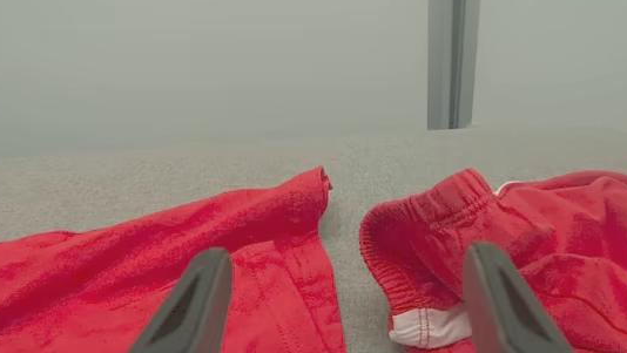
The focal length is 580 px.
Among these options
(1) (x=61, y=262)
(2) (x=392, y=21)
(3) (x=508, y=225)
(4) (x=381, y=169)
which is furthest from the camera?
(2) (x=392, y=21)

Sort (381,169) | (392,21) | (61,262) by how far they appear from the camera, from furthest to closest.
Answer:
1. (392,21)
2. (381,169)
3. (61,262)

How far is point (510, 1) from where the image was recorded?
0.766 meters

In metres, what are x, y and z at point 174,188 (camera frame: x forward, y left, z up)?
(0.434, 0.104, -0.009)

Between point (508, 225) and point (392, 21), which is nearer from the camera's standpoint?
point (508, 225)

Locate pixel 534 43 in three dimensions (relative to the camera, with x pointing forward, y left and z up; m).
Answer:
(0.789, -0.301, 0.181)

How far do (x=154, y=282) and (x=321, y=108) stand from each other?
0.545 m

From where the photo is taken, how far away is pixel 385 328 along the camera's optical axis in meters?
0.283

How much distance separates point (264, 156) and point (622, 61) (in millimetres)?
587

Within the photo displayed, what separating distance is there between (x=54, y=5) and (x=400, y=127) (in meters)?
0.489

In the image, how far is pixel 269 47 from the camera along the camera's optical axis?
0.794m

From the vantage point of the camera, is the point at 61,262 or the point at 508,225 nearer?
the point at 508,225

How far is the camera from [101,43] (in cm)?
79.5

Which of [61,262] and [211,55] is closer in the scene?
[61,262]

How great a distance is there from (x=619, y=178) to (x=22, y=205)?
39.5 cm

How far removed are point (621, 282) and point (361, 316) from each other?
0.125 meters

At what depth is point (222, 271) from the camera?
0.102 m

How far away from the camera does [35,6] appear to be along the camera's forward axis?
775 millimetres

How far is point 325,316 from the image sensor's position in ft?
0.938

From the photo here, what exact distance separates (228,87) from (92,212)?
44.0 centimetres

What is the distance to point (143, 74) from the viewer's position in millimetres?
813

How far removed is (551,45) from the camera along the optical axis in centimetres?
79.1

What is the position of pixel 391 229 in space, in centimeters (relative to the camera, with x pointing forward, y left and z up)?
(25.7, -3.4, -2.4)
